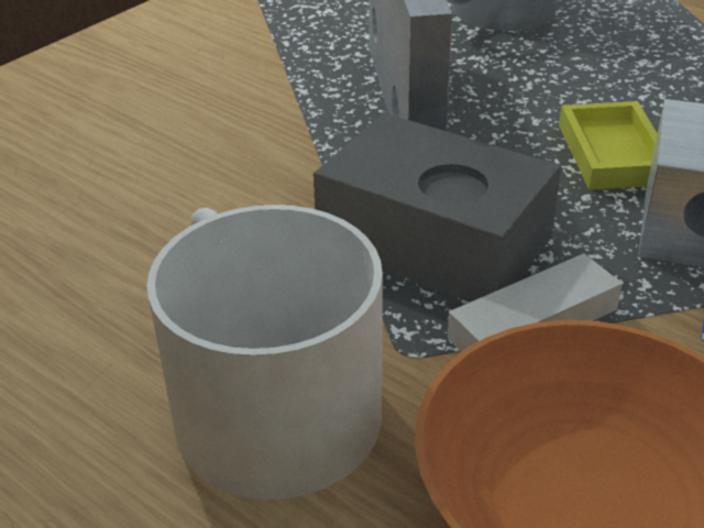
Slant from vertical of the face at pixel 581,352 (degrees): 35
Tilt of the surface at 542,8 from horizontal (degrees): 90
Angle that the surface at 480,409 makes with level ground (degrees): 46
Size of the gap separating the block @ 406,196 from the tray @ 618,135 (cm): 5.3
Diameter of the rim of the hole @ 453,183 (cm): 3.5
